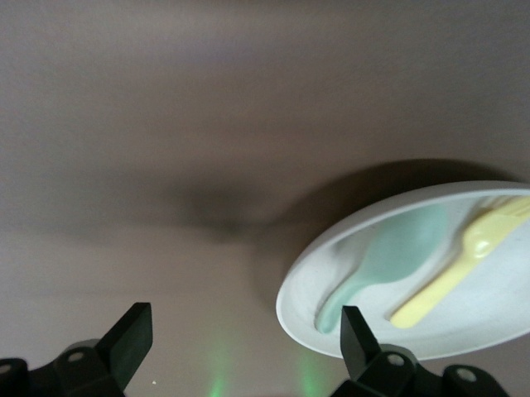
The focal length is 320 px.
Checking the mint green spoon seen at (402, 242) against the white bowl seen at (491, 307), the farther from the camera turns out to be the white bowl.
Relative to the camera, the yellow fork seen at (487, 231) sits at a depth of 0.189 m.
